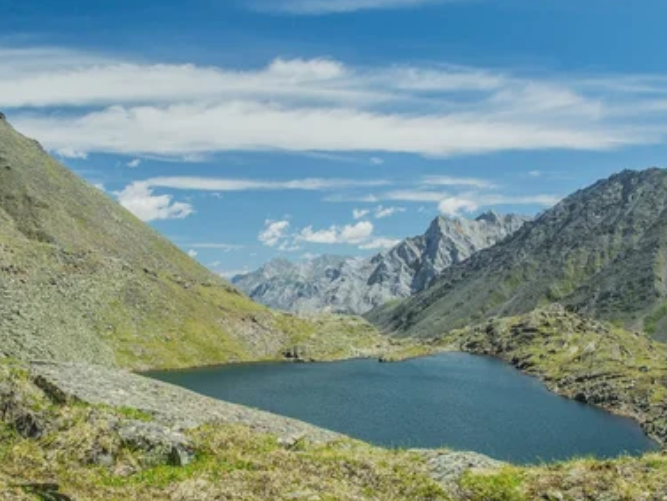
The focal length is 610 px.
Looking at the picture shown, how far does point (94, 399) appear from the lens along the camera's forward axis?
30.5 m

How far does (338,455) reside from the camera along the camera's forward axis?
25540 millimetres

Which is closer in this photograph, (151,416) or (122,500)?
(122,500)

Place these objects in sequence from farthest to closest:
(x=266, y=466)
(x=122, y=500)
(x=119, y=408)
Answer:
(x=119, y=408) → (x=266, y=466) → (x=122, y=500)

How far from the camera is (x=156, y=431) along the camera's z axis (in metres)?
24.7

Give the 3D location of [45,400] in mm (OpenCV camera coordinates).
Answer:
(-11808, 6171, 25409)

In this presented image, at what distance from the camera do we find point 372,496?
21.8 metres

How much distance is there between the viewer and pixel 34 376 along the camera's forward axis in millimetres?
27786

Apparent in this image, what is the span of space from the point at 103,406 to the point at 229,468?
854 centimetres

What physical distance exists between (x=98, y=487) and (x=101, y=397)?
1244 cm

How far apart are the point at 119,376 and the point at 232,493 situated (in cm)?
2363

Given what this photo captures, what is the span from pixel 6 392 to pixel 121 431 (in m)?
4.71

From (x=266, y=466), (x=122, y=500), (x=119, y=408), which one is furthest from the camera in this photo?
(x=119, y=408)

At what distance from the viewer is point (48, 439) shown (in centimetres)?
2258

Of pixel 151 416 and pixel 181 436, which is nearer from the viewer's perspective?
pixel 181 436

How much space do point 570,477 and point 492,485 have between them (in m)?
3.34

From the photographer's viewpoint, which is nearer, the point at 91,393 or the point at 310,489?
the point at 310,489

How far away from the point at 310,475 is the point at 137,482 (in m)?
6.20

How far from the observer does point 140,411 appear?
2989cm

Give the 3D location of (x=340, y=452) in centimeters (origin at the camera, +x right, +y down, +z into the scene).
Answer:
(32, 885, 2683)

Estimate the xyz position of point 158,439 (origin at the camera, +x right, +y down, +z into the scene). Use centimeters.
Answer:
(-678, 734, 2389)

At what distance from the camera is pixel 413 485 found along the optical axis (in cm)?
2321

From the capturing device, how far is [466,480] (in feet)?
78.7
